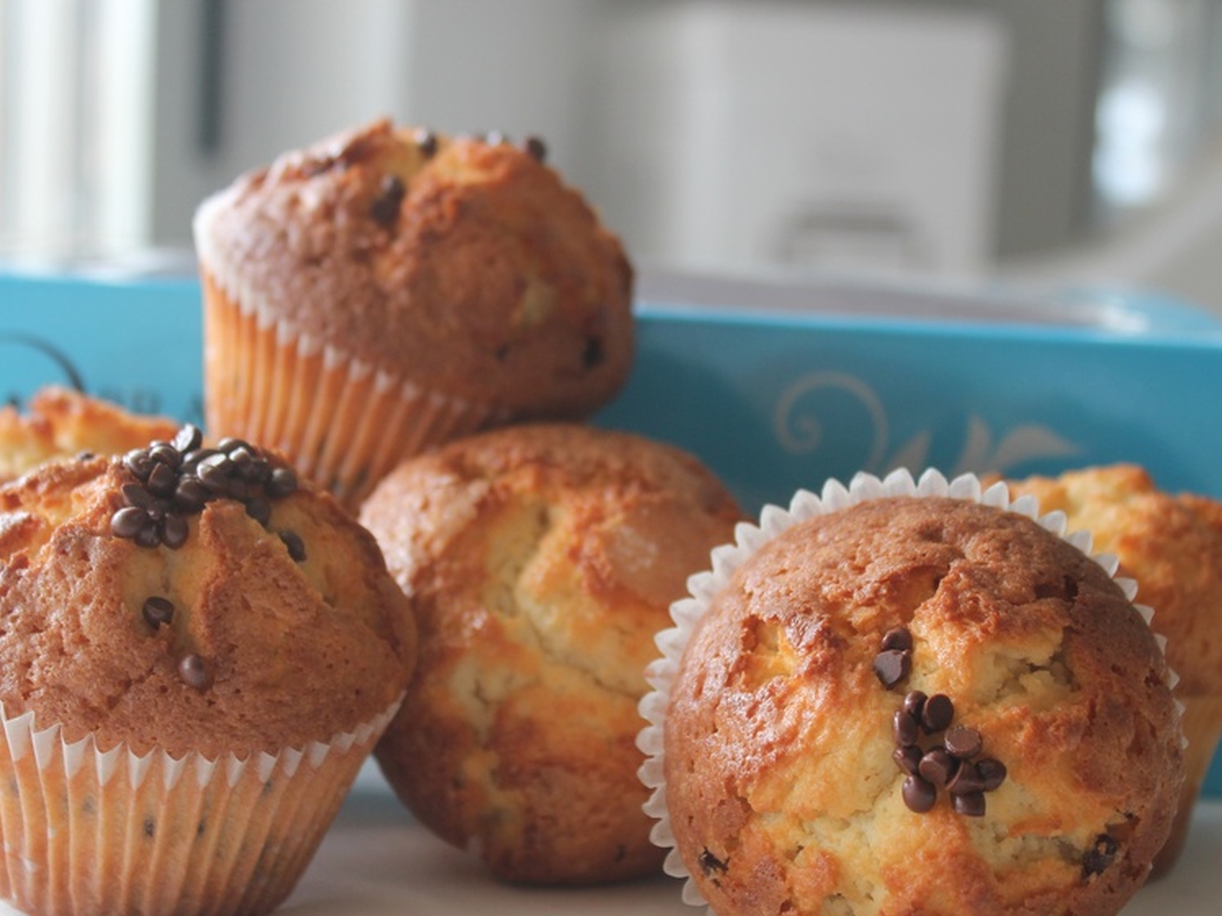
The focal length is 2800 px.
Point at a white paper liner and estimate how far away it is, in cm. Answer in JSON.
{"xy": [759, 540], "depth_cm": 38.6}
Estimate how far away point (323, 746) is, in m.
0.373
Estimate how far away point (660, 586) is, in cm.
39.8
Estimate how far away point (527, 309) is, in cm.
43.0
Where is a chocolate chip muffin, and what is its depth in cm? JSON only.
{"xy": [912, 741], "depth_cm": 34.6}
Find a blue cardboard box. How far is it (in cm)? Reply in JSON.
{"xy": [707, 385], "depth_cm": 47.0}
